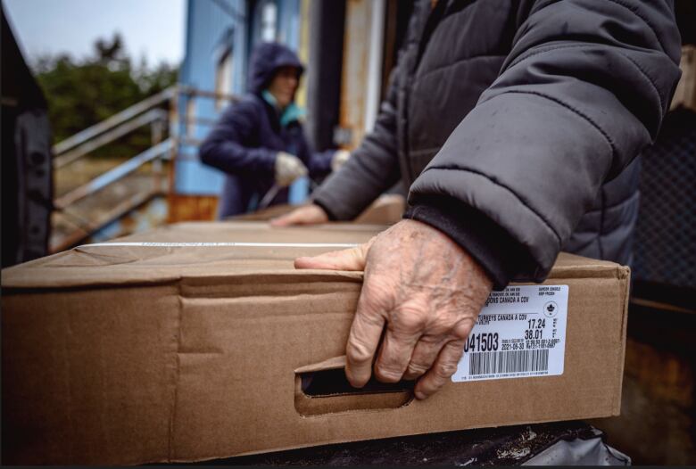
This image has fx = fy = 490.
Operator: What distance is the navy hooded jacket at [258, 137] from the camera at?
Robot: About 180.9 cm.
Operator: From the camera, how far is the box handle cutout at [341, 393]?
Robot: About 49.0 cm.
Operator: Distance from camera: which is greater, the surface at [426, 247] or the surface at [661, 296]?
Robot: The surface at [661, 296].
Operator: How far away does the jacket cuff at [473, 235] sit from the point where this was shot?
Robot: About 45.2 cm.
